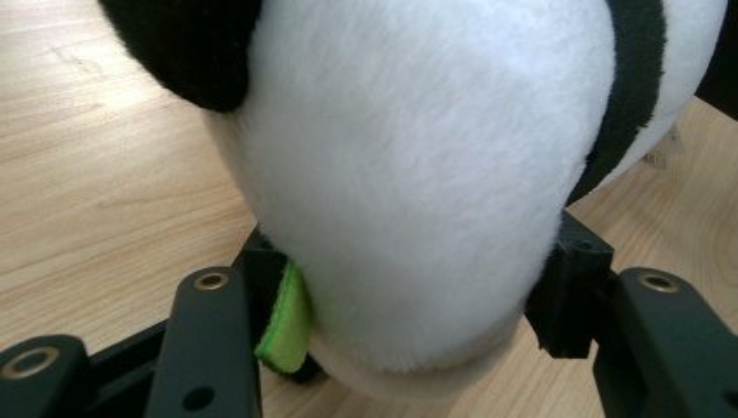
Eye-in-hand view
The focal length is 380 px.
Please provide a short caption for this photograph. Plush toy held by a gripper
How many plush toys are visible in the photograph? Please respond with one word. One
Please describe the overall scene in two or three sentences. A black and white plush toy is positioned between the dark jaws of a gripper. A small piece of green material is visible near the lower left part of the toy. The surface beneath them has a light wood grain appearance.
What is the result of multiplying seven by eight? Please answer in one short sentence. Seven multiplied by eight equals fifty-six.
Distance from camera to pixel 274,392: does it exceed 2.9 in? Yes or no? Yes
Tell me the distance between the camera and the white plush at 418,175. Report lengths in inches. Around 2.5 in
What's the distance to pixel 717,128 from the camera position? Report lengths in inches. Around 14.4 in
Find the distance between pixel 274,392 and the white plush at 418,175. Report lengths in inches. Around 3.9 in
